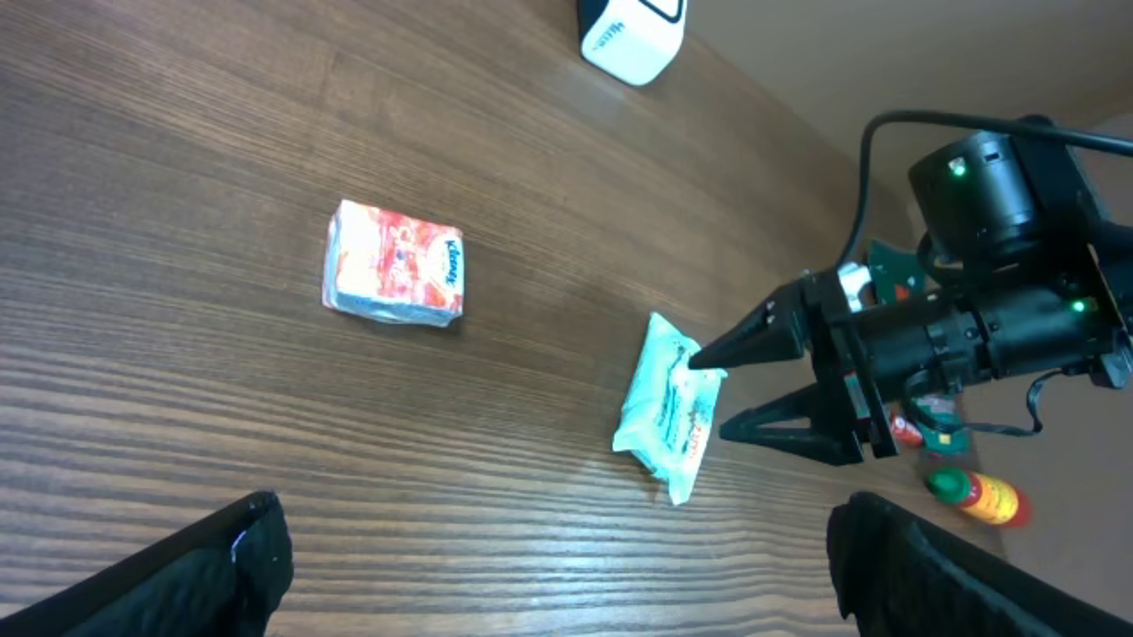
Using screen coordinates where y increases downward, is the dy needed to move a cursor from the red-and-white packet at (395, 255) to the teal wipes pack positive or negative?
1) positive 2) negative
1)

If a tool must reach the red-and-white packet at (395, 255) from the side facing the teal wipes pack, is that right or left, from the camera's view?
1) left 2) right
2)

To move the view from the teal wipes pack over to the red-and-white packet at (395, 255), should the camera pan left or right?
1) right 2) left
2)

